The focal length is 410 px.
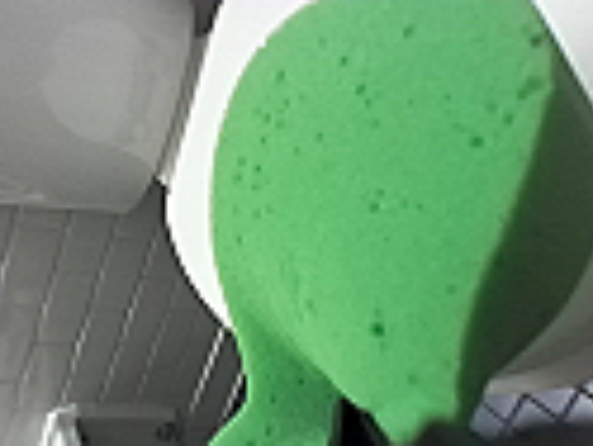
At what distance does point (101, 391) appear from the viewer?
904mm

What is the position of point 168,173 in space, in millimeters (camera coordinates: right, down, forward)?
(-184, -72, 602)

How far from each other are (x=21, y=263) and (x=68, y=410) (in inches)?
14.06

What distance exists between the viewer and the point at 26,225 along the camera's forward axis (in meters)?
0.70

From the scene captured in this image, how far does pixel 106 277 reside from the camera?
0.81m

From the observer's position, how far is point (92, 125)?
50.1cm

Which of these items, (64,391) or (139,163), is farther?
(64,391)

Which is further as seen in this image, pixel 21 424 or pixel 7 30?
pixel 21 424

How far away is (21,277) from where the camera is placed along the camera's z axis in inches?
28.60

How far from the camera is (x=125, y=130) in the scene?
20.81 inches

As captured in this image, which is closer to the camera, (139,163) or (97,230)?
(139,163)

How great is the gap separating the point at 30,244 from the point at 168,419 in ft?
1.83

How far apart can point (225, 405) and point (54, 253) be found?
644mm

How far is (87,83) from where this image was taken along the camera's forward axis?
46.8 centimetres

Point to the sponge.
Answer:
(396, 215)

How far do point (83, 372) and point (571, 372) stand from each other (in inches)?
35.79

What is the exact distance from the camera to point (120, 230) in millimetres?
793

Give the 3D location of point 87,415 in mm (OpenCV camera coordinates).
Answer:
(-442, 408, 882)
